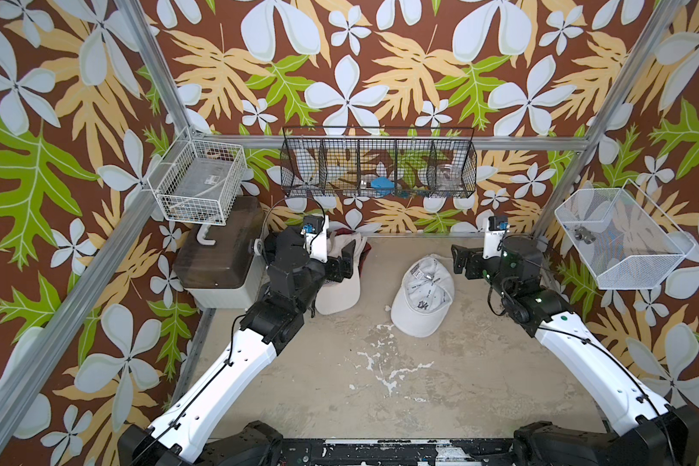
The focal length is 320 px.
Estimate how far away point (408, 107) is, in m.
0.887
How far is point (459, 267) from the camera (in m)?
0.711
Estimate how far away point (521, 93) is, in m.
0.854
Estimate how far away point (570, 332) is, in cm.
49.9
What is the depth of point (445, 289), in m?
0.997
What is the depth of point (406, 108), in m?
0.890
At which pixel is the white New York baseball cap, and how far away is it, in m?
(425, 297), 1.043 m
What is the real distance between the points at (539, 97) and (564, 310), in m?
0.649
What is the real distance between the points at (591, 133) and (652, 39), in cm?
23.7
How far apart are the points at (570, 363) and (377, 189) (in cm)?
65.1
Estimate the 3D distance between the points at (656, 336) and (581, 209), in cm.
44.2
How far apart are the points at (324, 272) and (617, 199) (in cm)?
81.9
